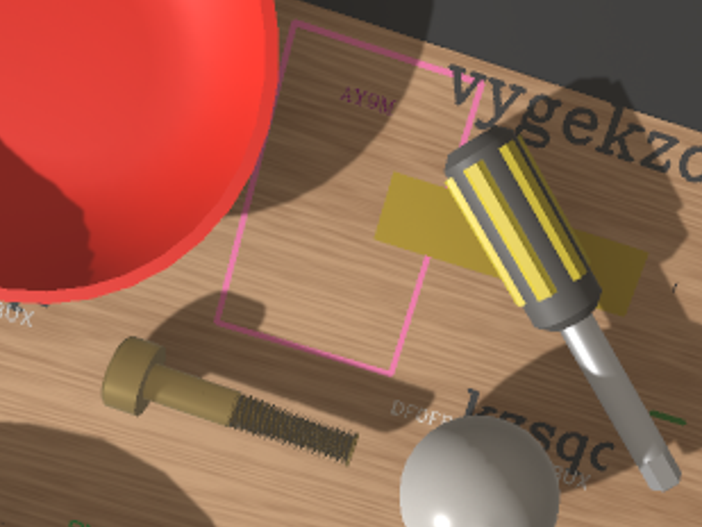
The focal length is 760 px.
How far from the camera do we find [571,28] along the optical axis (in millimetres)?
190

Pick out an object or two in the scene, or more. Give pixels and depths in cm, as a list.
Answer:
- ball (480, 496): 16.4 cm
- bowl (12, 37): 19.6 cm
- bolt (207, 400): 19.1 cm
- screwdriver (550, 278): 17.7 cm

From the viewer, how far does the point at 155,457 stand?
0.685 ft

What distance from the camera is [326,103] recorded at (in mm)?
196

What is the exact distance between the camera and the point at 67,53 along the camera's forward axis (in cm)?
19.5

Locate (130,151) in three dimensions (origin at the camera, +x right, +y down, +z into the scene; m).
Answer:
(-0.054, -0.027, 0.197)

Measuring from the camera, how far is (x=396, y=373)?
0.662 ft

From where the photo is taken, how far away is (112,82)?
195mm

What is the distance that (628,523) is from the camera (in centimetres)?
20.1

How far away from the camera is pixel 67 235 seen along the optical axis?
195 mm

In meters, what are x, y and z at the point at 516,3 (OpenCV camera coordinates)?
(0.041, -0.063, 0.191)
